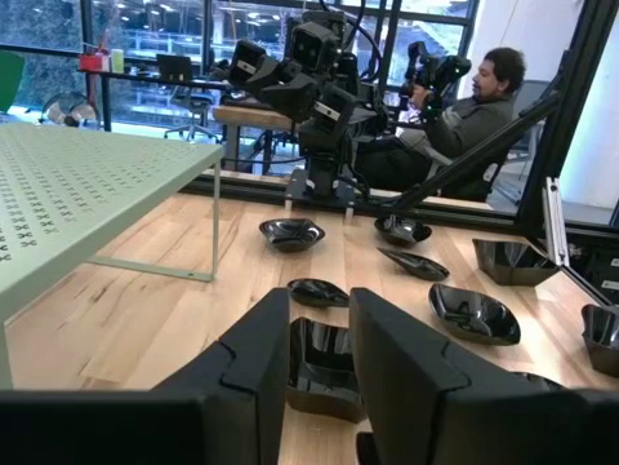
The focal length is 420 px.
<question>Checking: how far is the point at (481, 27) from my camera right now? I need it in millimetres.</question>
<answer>~3574mm</answer>
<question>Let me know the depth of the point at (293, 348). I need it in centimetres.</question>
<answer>~34.1cm</answer>
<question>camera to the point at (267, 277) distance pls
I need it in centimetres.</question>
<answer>~49.8cm</answer>
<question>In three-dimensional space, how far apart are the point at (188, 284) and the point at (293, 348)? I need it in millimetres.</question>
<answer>~170mm</answer>
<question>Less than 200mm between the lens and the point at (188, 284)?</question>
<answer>No</answer>
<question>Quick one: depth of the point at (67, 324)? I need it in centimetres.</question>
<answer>~36.2cm</answer>
